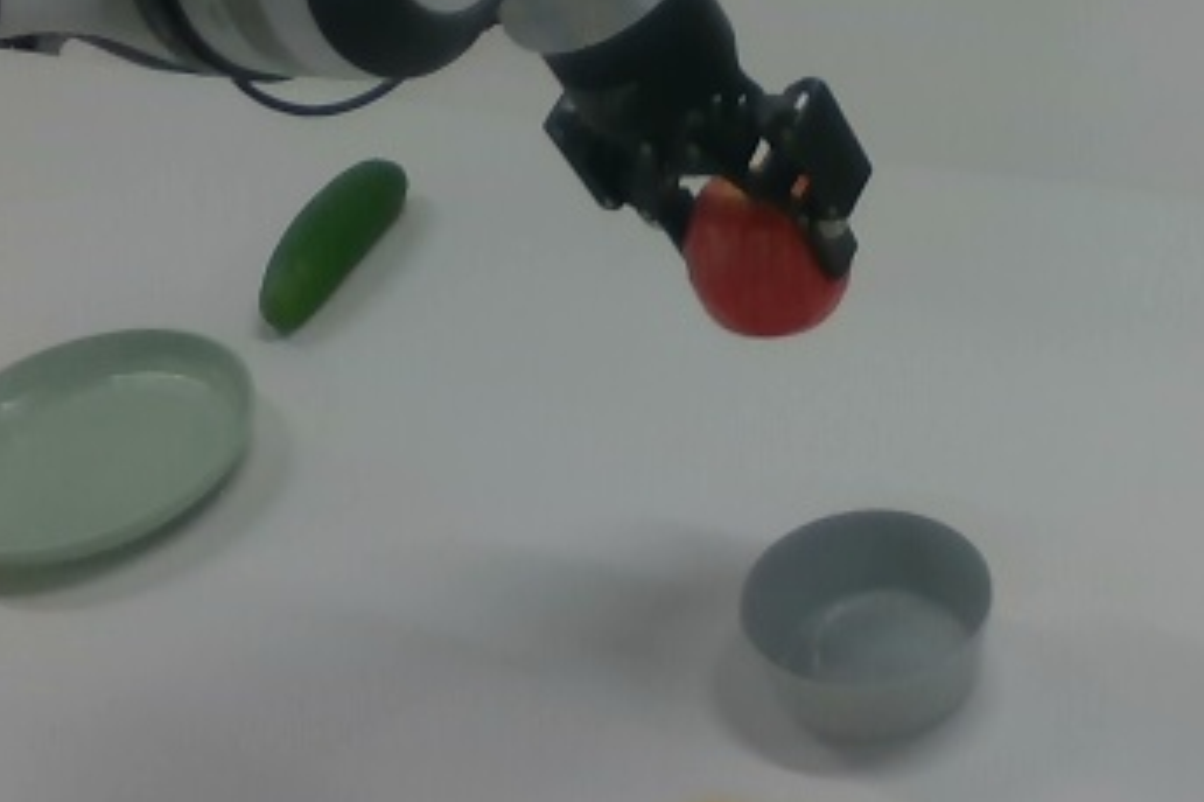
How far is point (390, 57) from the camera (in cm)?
73.2
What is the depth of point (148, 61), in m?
0.81
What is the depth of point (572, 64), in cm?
84.9
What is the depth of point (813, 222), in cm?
91.1
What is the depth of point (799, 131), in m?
0.86
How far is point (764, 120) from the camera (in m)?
0.88
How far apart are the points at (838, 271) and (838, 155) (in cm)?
7.0
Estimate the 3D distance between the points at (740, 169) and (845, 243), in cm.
6.4
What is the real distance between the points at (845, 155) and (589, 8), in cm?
14.1
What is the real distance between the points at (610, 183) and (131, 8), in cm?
25.8
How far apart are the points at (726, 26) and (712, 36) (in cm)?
1.6
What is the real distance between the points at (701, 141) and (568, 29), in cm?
9.4
